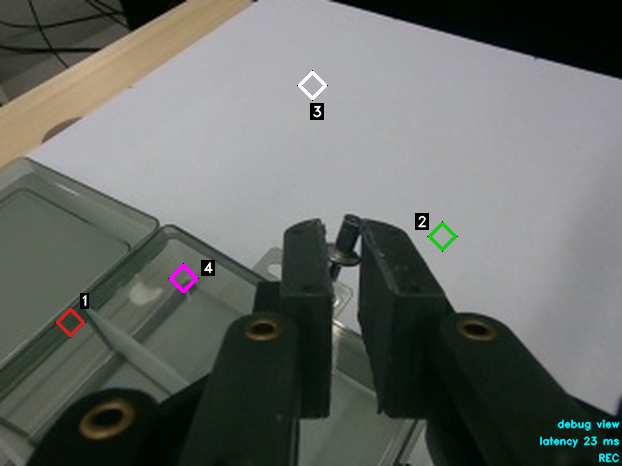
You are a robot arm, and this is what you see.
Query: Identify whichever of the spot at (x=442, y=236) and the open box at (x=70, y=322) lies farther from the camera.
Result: The spot at (x=442, y=236) is the farther one.
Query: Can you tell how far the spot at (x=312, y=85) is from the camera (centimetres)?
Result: 33.7 cm.
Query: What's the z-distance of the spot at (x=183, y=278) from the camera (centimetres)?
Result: 22.4 cm.
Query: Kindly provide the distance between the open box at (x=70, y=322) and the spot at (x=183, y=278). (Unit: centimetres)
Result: My estimate is 5.9 cm.
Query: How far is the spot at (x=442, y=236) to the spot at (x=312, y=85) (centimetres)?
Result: Just about 15.9 cm.
